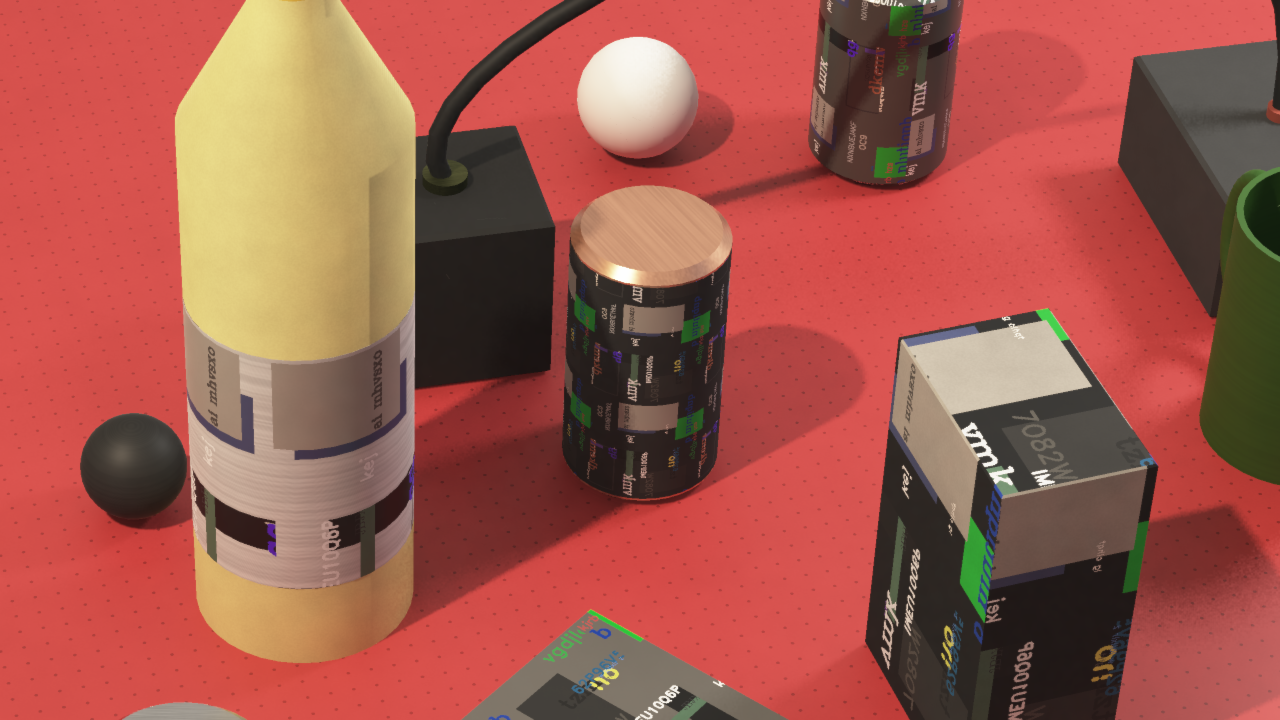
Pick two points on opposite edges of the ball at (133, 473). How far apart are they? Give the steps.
True size: about 4.3 cm
Opposite edges: (133, 413), (133, 519)
Size in pixels = 519 - 413 = 106 px
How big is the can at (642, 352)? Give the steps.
True size: about 13.3 cm
Opposite edges: (632, 500), (655, 186)
Size in pixels = sqrt((655 - 632)^2 + (500 - 186)^2) = 315 px
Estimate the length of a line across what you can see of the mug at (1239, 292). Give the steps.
True size: about 12.7 cm
Opposite edges: (1239, 178), (1239, 470)
Size in pixels = 470 - 178 = 292 px
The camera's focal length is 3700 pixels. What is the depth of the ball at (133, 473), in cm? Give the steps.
Distance from the camera = focal length * true size / size in pixels = 3700 * 4.3 / 106 = 150.1 cm
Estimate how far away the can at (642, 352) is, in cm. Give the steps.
Distance from the camera = focal length * true size / size in pixels = 3700 * 13.3 / 315 = 156.2 cm
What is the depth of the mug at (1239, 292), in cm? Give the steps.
Distance from the camera = focal length * true size / size in pixels = 3700 * 12.7 / 292 = 160.9 cm
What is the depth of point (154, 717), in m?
1.271
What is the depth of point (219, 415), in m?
1.402
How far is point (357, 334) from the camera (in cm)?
137.4
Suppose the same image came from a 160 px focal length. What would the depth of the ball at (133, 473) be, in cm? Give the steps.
Distance from the camera = focal length * true size / size in pixels = 160 * 4.3 / 106 = 6.5 cm
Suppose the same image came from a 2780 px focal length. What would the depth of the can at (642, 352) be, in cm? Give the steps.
Distance from the camera = focal length * true size / size in pixels = 2780 * 13.3 / 315 = 117.4 cm
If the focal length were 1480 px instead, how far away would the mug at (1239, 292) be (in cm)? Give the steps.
Distance from the camera = focal length * true size / size in pixels = 1480 * 12.7 / 292 = 64.4 cm
